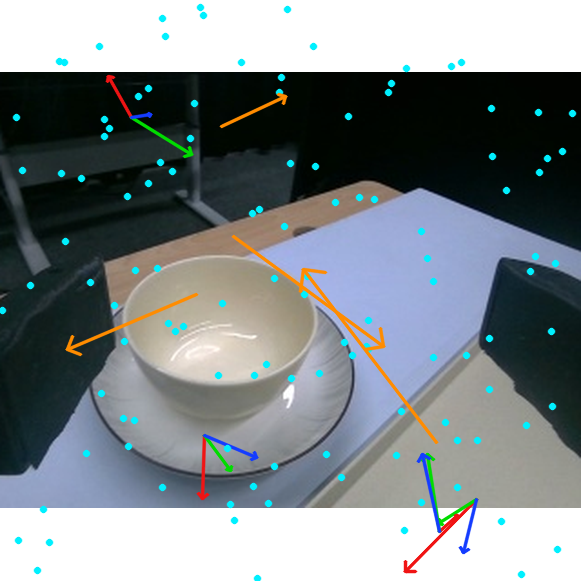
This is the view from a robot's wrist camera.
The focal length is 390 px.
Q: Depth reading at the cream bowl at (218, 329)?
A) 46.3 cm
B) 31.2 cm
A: B
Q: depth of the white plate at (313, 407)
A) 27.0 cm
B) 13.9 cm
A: A
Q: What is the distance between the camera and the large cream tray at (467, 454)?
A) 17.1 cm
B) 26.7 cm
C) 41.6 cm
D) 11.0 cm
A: B
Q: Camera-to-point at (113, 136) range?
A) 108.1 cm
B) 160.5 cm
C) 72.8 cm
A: B
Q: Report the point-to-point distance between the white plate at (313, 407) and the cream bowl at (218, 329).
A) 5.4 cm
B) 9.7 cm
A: B
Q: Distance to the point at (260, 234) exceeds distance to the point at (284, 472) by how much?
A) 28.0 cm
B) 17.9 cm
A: A
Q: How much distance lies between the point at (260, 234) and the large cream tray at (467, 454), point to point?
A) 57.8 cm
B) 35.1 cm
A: B
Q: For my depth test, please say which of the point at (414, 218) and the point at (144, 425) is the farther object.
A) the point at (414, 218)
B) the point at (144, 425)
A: A
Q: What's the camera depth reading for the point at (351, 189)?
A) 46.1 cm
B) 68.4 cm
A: B
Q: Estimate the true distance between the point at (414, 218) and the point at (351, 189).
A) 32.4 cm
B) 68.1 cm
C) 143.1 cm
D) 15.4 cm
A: D
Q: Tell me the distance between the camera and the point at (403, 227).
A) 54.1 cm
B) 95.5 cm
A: A
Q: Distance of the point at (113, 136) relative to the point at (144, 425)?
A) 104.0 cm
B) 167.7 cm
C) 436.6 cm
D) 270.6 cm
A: B
